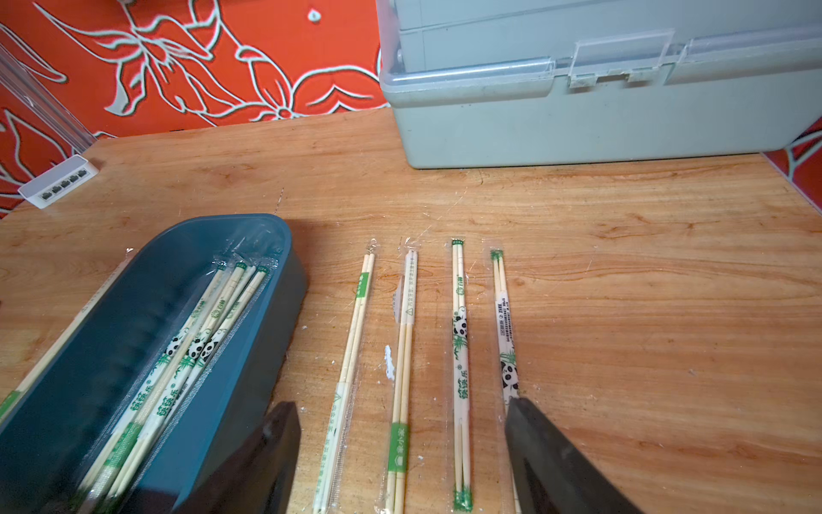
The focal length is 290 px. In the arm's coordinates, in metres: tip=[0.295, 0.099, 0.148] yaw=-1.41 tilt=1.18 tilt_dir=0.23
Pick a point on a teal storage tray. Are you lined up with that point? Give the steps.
Teal storage tray: at (69, 384)
Going straight down, the gripper lands at: (436, 467)
Offset right in the picture ≈ -0.282 m
Offset up in the picture ≈ 0.047 m
Picture right, in the arm's axes = (cos(yaw), sin(yaw)) = (cos(-1.41), sin(-1.41)) = (0.160, -0.987)
Picture up, in the arm's axes = (-sin(yaw), cos(yaw)) = (0.987, 0.160)
Move = offset right × picture right + offset up × picture up = -0.282 × (0.160, -0.987) + 0.047 × (0.987, 0.160) = (0.001, 0.286) m
Target = tip + move = (0.295, 0.099) + (0.001, 0.286) = (0.296, 0.385) m
Distance to move = √(0.001² + 0.286²) = 0.286 m
Lined up (within 0.02 m)? 0.286 ≥ 0.02, so no
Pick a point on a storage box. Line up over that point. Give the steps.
Storage box: at (526, 81)
Going straight down, the gripper lands at: (436, 467)
Offset right in the picture ≈ 0.109 m
Offset up in the picture ≈ 0.259 m
Picture right, in the arm's axes = (cos(yaw), sin(yaw)) = (cos(-1.41), sin(-1.41)) = (0.160, -0.987)
Picture up, in the arm's axes = (-sin(yaw), cos(yaw)) = (0.987, 0.160)
Move = offset right × picture right + offset up × picture up = 0.109 × (0.160, -0.987) + 0.259 × (0.987, 0.160) = (0.273, -0.066) m
Target = tip + move = (0.295, 0.099) + (0.273, -0.066) = (0.568, 0.033) m
Distance to move = √(0.273² + (-0.066)²) = 0.281 m
Already lined up (within 0.02 m)? 0.281 ≥ 0.02, so no
